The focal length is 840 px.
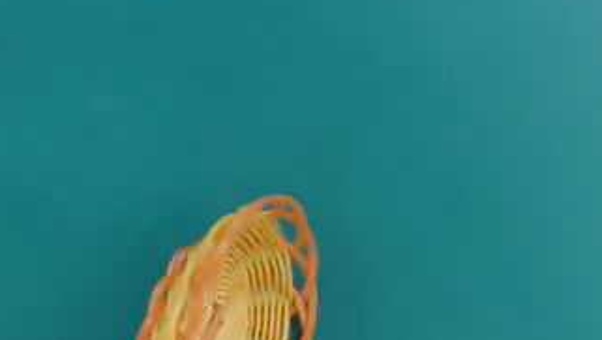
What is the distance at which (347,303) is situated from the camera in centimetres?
49.8

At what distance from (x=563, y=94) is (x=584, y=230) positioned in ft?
0.283

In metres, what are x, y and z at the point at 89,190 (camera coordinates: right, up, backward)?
(-0.122, -0.012, -0.481)

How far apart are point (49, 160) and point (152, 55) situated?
8.9cm

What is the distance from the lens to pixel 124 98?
498 millimetres

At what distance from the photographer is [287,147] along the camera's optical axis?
51.2cm

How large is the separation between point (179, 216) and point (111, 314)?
6.8 cm

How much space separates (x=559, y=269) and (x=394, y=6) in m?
0.190

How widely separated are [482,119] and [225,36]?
16.7 centimetres

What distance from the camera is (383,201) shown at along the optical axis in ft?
1.696

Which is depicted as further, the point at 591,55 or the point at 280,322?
the point at 591,55

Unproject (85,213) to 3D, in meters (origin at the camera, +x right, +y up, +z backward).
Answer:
(-0.124, -0.025, -0.478)

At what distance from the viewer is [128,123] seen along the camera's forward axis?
495 mm

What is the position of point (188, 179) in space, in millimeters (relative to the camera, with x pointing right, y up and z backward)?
(-66, -5, -495)

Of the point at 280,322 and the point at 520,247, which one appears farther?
the point at 520,247

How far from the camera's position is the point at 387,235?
1.681 ft

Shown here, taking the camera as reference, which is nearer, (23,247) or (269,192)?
(23,247)

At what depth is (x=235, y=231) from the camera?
0.403 m

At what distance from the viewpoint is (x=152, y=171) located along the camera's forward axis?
1.612 feet

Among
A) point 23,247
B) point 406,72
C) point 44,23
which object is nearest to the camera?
point 23,247

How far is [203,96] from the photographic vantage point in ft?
1.669

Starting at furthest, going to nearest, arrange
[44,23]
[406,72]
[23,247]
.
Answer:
[406,72], [44,23], [23,247]

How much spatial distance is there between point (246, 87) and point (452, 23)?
0.140m
